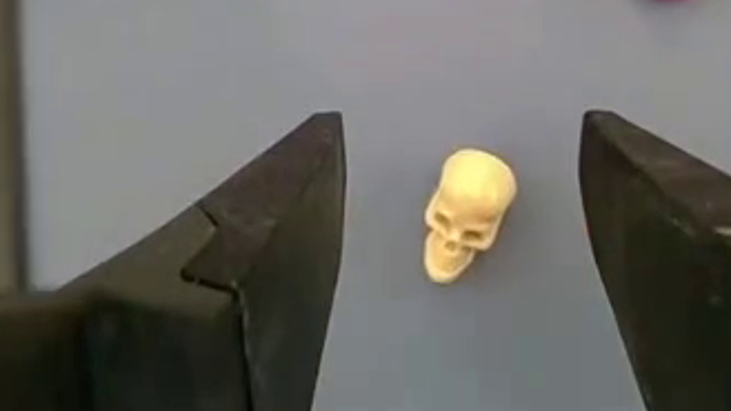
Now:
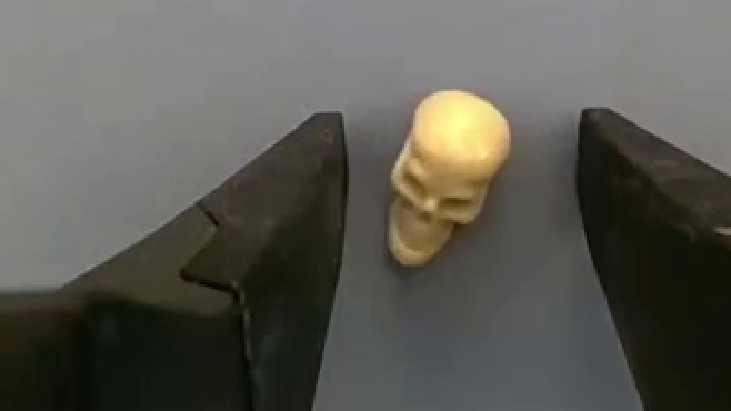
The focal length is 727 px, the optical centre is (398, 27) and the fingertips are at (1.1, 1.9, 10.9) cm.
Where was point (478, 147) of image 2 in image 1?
[490, 191]
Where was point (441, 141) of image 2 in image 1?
[462, 187]
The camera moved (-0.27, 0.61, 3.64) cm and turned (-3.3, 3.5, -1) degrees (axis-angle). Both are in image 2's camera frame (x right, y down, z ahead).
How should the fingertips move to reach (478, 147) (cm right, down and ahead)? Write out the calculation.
Match in image 1: (490, 191)
Lens distortion: small
Corrected for the turn = (490, 191) rotated by (3.3, -3.5, 1) degrees = (442, 148)
Disparity in x = 442 - 478 = -36 px
Pixels from centre = 442 - 398 = 44 px
Depth = (focal length * move right - pixels from centre * move ahead) / disparity = (727 * (-0.27) - 44 * 3.64) / (-36) = (-196.29 - 160.16) / (-36) = -356.45 / (-36) = 9.9 cm
Right of the camera = (x - centre x) * depth / focal length = (478 - 398) * 9.9 / 727 = 1.1 cm
Down from the camera = (y - centre y) * depth / focal length = (147 - 27) * 9.9 / 727 = 1.6 cm
Offset = (right, down, depth) - fingertips = (1.1, 1.6, 9.9) - (1.1, 1.9, 10.9) = (0.0, -0.3, -1.0) cm
Between the fingers? yes
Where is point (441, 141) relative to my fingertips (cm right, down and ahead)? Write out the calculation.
Match in image 1: (462, 187)
Lens distortion: small
Corrected for the turn = (462, 187) rotated by (3.3, -3.5, 1) degrees = (415, 144)
Disparity in x = 415 - 441 = -26 px
Pixels from centre = 415 - 398 = 17 px
Depth = (focal length * move right - pixels from centre * move ahead) / disparity = (727 * (-0.27) - 17 * 3.64) / (-26) = (-196.29 - 61.88) / (-26) = -258.17 / (-26) = 9.9 cm
Right of the camera = (x - centre x) * depth / focal length = (441 - 398) * 9.9 / 727 = 0.6 cm
Down from the camera = (y - centre y) * depth / focal length = (141 - 27) * 9.9 / 727 = 1.6 cm
Offset = (right, down, depth) - fingertips = (0.6, 1.6, 9.9) - (1.1, 1.9, 10.9) = (-0.5, -0.3, -1.0) cm
Between the fingers? yes
